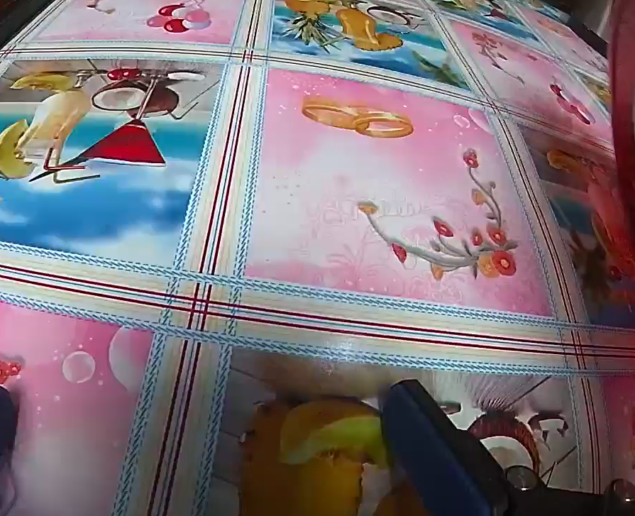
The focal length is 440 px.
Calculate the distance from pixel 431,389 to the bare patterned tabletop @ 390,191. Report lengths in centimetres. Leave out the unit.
8.1

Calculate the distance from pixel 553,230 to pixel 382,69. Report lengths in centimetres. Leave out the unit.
12.9

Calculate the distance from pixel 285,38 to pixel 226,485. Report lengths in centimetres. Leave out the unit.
23.5

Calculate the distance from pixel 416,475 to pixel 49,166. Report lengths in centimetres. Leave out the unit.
16.5

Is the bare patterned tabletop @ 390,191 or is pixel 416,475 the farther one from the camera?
bare patterned tabletop @ 390,191

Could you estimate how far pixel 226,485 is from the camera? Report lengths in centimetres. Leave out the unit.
9.9

